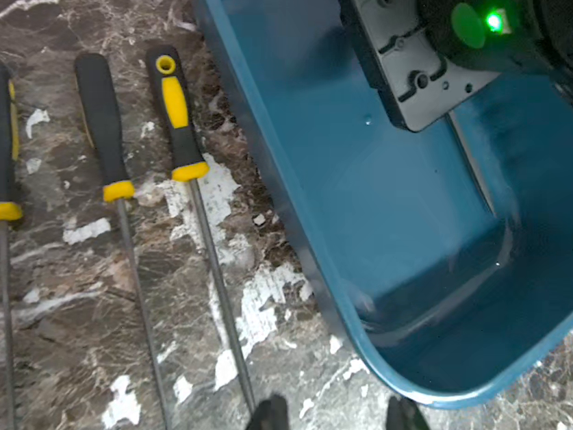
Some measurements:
### Estimate depth: the surface at <324, 230>. Reply in plain English.
From where the picture was taken, the surface at <324, 230> is about 24.0 cm away.

### Camera-to-surface at <341, 90> range? Reply in plain English.
The photo places the surface at <341, 90> at a depth of 25.2 cm.

### How much further from the lens than the surface at <509, 70> is the surface at <68, 155>? Reply in plain English.
Along the optical axis, the surface at <68, 155> is offset behind the surface at <509, 70> by 8.2 cm.

### Can you tell how far the surface at <64, 41> is from the camera? Reply in plain English.
The camera is separated from the surface at <64, 41> by 22.2 cm.

### Determine whether the surface at <169, 113> is positioned at a distance of less than 13 cm from the camera.
no

